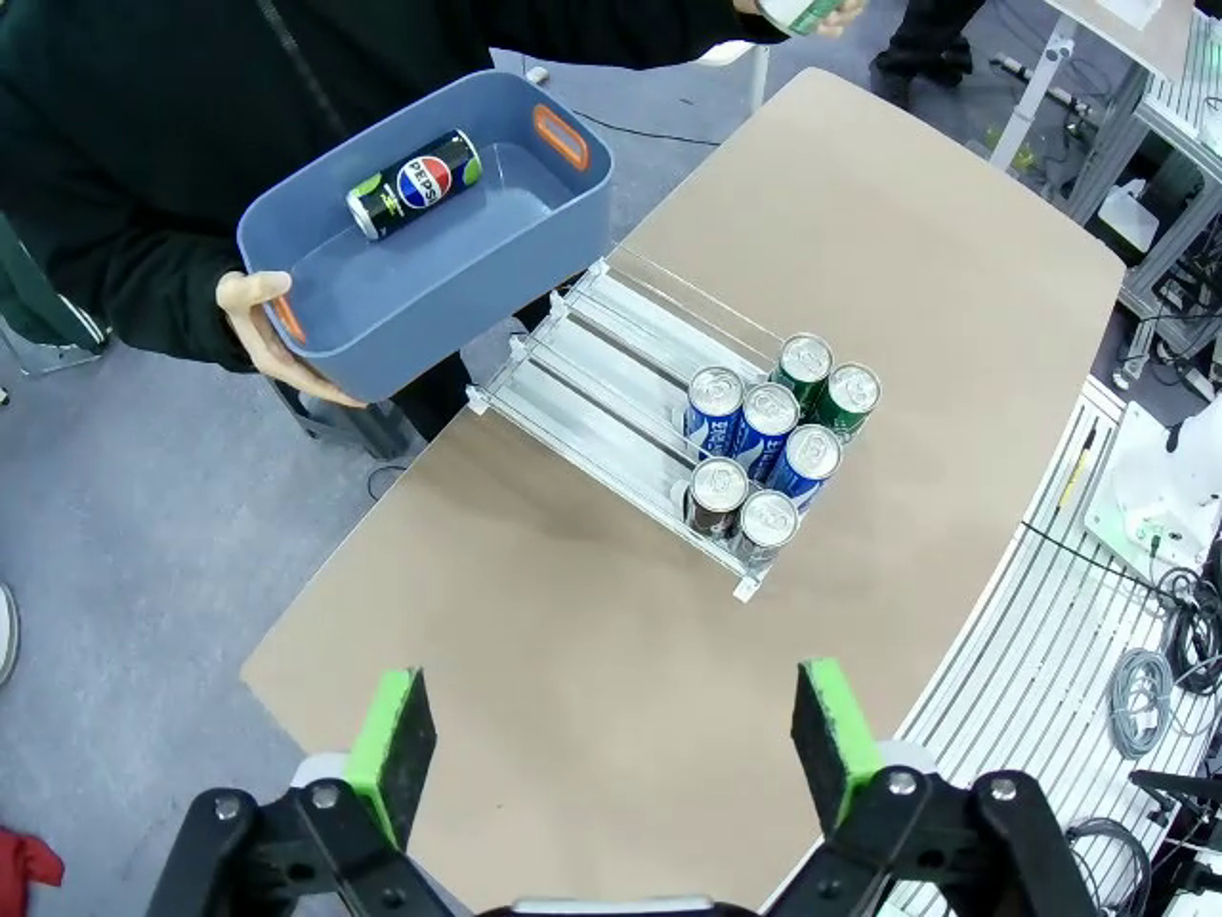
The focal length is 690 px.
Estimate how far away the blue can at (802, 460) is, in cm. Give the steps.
Actual span ≈ 4.6 cm
Opposite edges: (785, 447), (826, 479)
Span in the image = √((826 − 785)² + (479 − 447)²) = 52 px
Depth = focal length × actual span ÷ span in the image = 690 × 4.6 ÷ 52 = 61.0 cm
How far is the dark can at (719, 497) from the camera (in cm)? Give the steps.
Actual span ≈ 4.7 cm
Opposite edges: (690, 490), (742, 503)
Span in the image = √((742 − 690)² + (503 − 490)²) = 54 px
Depth = focal length × actual span ÷ span in the image = 690 × 4.7 ÷ 54 = 60.1 cm
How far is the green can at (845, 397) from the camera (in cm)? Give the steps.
Actual span ≈ 4.6 cm
Opposite edges: (827, 385), (868, 413)
Span in the image = √((868 − 827)² + (413 − 385)²) = 50 px
Depth = focal length × actual span ÷ span in the image = 690 × 4.6 ÷ 50 = 63.5 cm
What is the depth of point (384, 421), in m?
1.60
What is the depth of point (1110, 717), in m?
0.73
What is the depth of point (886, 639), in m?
0.67
